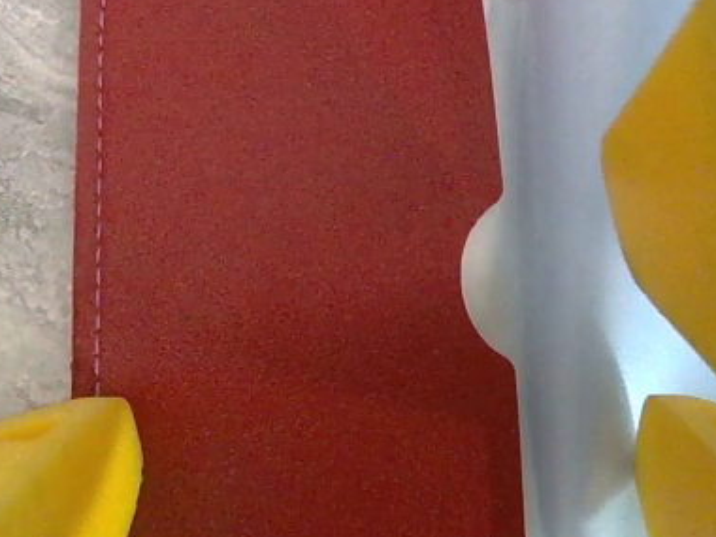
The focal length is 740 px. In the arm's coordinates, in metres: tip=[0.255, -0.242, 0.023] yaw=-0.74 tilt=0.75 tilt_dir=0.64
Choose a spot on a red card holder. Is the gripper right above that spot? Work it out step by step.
Red card holder: pixel (289, 272)
Spot straight below the gripper: (375, 434)
Gap right in the picture: about -0.012 m
Gap up in the picture: about 0.021 m
Picture right, in the arm's axes = (cos(yaw), sin(yaw)) = (cos(-0.74), sin(-0.74)) = (0.738, -0.674)
Picture up, in the arm's axes = (-sin(yaw), cos(yaw)) = (0.674, 0.738)
Move = gap right * picture right + gap up * picture up = -0.012 * (0.738, -0.674) + 0.021 * (0.674, 0.738) = (0.005, 0.024) m
Goal = tip + move = (0.255, -0.242) + (0.005, 0.024) = (0.260, -0.218) m
Distance to move = sqrt(0.005^2 + 0.024^2) = 0.025 m
Lined up (within 0.02 m)? 0.025 >= 0.02, so no
